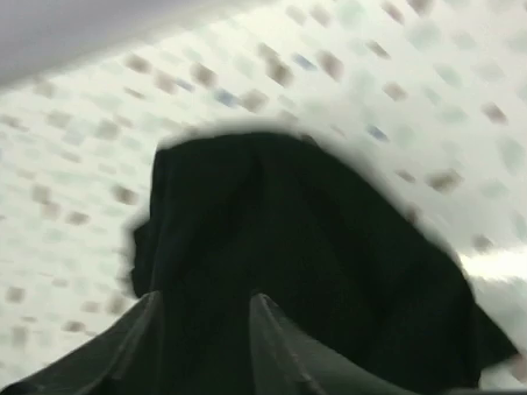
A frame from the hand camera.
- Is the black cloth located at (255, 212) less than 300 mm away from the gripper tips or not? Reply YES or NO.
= YES
